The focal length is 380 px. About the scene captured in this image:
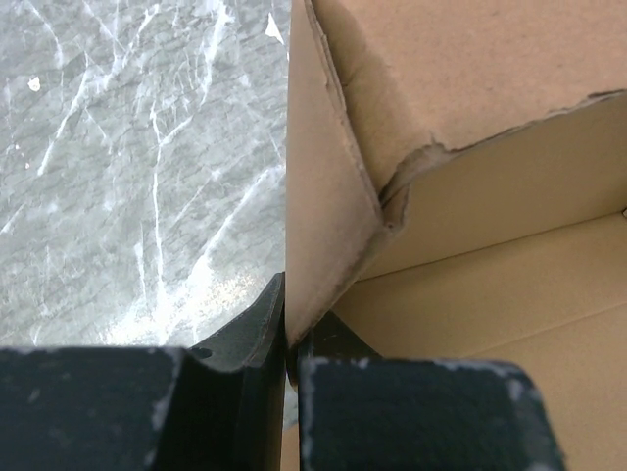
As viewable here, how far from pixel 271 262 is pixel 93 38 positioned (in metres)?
0.214

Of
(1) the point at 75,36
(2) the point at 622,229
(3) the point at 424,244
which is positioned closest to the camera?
(3) the point at 424,244

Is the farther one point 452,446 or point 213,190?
point 213,190

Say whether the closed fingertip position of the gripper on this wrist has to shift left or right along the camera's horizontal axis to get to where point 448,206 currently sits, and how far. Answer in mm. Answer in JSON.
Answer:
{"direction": "right", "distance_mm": 71}

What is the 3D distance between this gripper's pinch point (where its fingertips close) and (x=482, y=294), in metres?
0.132

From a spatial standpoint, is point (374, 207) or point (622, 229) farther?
point (622, 229)

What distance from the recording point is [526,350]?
21.6cm

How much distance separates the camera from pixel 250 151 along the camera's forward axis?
0.271 meters

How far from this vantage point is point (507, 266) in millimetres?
230

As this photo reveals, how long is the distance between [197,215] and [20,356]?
234mm

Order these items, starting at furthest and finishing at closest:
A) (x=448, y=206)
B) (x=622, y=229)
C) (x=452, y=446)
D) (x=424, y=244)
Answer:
(x=622, y=229) → (x=424, y=244) → (x=448, y=206) → (x=452, y=446)

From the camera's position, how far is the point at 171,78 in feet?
0.914

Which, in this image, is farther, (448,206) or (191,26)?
(191,26)

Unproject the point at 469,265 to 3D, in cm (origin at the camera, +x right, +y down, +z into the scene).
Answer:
(9.5, 1.7, 23.1)

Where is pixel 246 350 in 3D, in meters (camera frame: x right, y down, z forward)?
(-0.013, 0.023, 0.077)

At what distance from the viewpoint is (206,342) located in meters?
0.083

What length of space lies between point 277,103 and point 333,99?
8.75 inches

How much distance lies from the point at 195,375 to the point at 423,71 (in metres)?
0.063

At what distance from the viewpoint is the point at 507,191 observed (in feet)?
0.606

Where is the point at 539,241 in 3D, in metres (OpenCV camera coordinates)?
(0.140, 0.002, 0.234)

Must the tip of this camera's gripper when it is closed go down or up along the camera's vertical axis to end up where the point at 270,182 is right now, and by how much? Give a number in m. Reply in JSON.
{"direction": "up", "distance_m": 0.057}

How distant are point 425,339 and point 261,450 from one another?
0.543ft

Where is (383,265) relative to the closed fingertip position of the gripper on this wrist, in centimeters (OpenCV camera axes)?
(4.7, -0.2, 7.1)

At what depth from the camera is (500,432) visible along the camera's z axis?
1.17 inches

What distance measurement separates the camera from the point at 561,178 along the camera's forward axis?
185 millimetres

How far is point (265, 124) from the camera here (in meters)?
0.276

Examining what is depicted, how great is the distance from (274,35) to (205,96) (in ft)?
0.237
